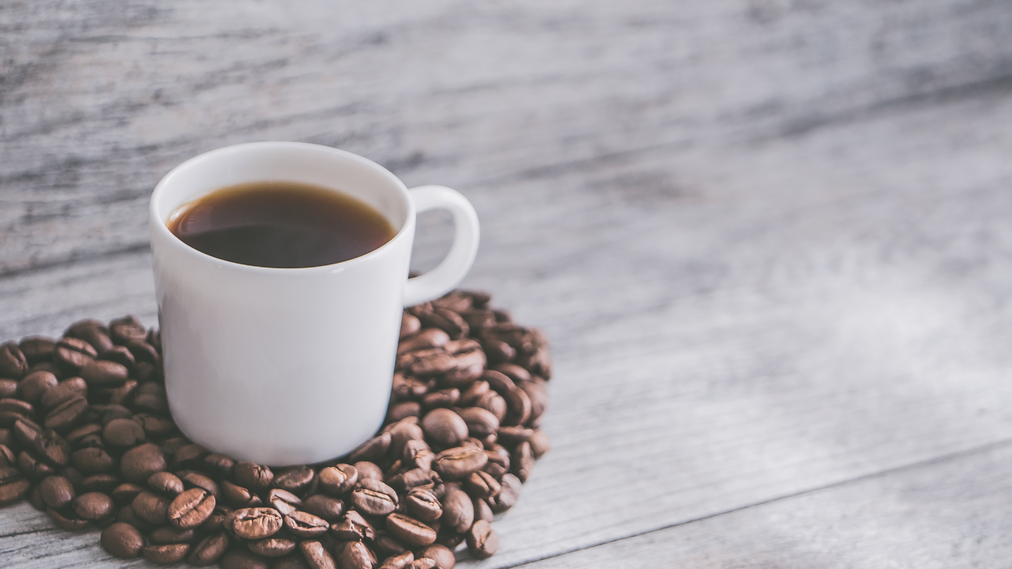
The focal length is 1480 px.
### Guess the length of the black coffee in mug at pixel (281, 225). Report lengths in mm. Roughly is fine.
approx. 53 millimetres

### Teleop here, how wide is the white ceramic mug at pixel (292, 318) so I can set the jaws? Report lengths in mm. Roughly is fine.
approx. 64 millimetres

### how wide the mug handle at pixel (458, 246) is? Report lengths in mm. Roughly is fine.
approx. 17 millimetres

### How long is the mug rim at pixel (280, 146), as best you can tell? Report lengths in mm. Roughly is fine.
approx. 61 millimetres

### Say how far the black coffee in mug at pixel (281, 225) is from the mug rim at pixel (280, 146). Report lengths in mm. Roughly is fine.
approx. 20 millimetres

